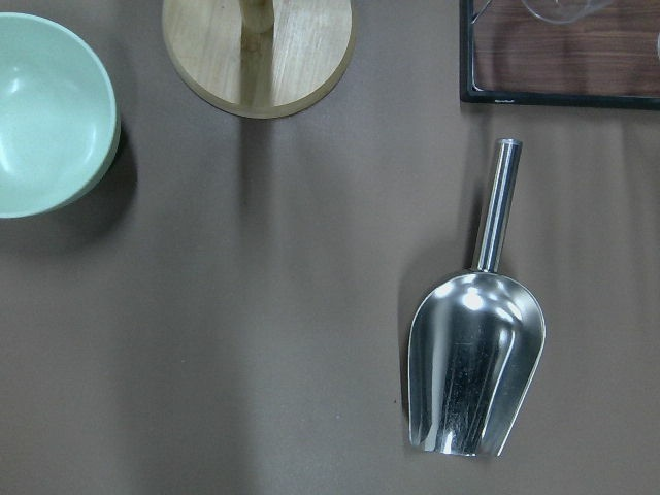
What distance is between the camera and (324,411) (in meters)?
0.365

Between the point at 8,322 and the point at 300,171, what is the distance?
0.244 metres

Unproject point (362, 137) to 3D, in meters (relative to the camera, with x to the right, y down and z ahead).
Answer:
(0.025, -0.086, 0.379)

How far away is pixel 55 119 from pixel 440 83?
0.977 feet

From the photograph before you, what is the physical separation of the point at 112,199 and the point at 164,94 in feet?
0.296

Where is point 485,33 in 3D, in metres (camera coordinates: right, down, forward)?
(0.124, -0.172, 0.385)

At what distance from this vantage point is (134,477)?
0.352 metres

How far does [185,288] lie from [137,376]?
74 millimetres

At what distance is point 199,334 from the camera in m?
0.361

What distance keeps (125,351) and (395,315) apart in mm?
206

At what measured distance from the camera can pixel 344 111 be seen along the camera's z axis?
14.94 inches

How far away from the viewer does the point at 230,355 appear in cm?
36.2

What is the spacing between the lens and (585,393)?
38.2 cm

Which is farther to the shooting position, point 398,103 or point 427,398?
point 398,103

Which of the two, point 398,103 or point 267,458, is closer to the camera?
point 267,458

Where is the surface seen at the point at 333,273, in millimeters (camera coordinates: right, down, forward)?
(2, 22, 372)

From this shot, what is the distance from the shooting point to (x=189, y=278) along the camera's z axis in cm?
36.3

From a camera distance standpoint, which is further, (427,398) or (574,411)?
(574,411)

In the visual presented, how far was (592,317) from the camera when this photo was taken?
38.6cm

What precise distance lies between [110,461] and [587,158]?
1.449 ft

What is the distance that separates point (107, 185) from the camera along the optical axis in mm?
362
